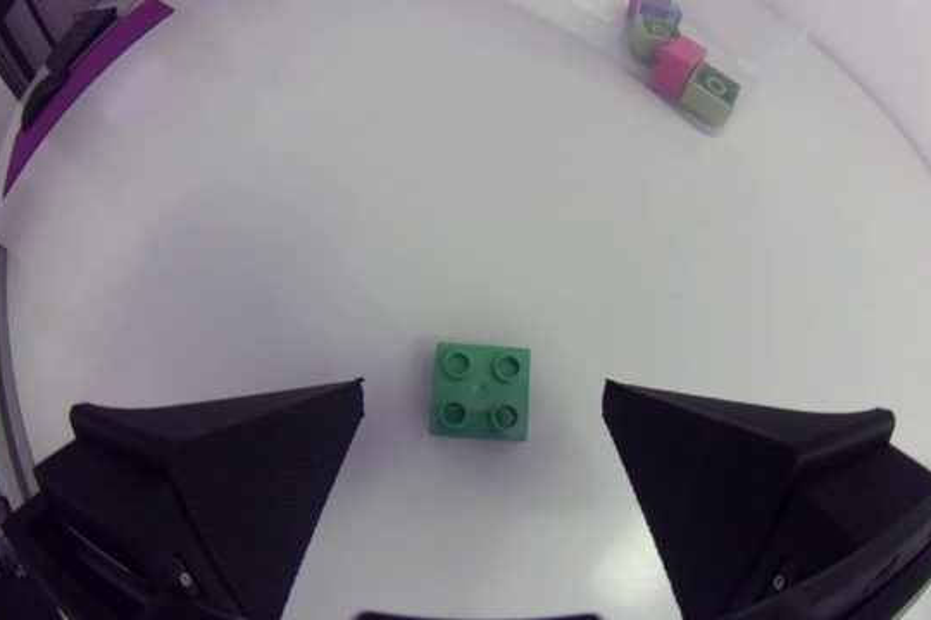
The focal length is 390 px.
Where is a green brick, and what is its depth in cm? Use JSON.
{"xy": [480, 391], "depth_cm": 12.4}
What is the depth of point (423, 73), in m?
0.207
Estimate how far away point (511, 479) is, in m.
0.131
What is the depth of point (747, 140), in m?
0.205
